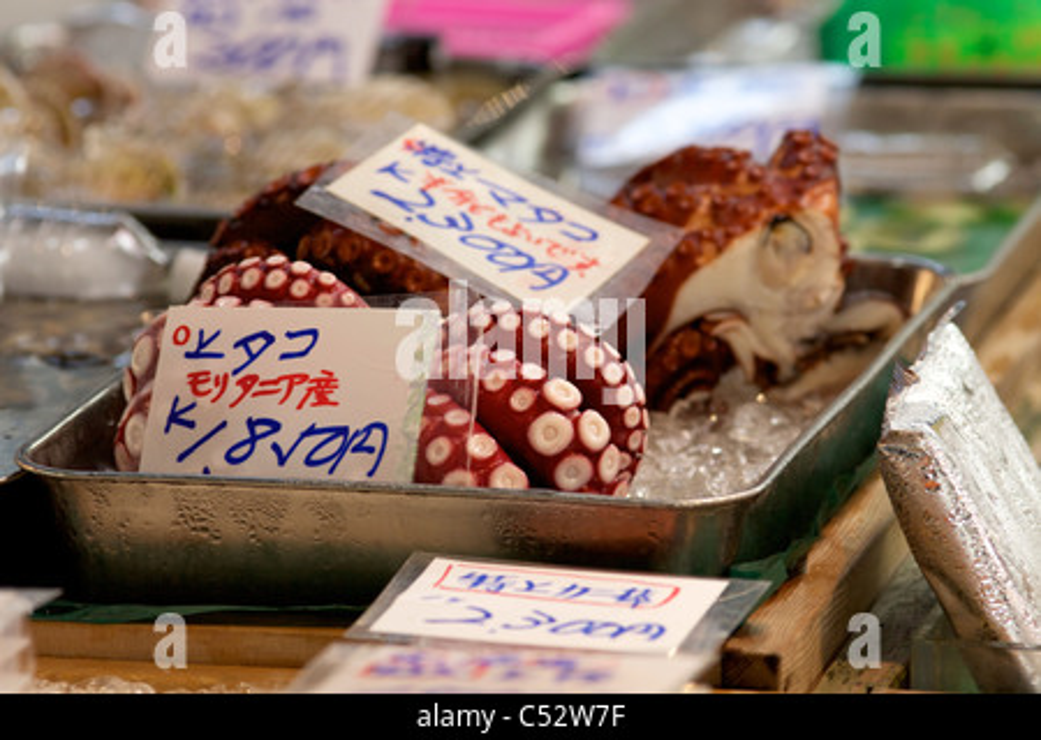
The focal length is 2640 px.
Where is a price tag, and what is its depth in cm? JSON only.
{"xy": [493, 671], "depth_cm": 111.5}
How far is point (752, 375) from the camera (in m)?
1.57
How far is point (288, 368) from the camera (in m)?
1.31
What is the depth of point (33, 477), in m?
1.32
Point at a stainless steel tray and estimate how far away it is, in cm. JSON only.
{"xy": [436, 516], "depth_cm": 123.4}
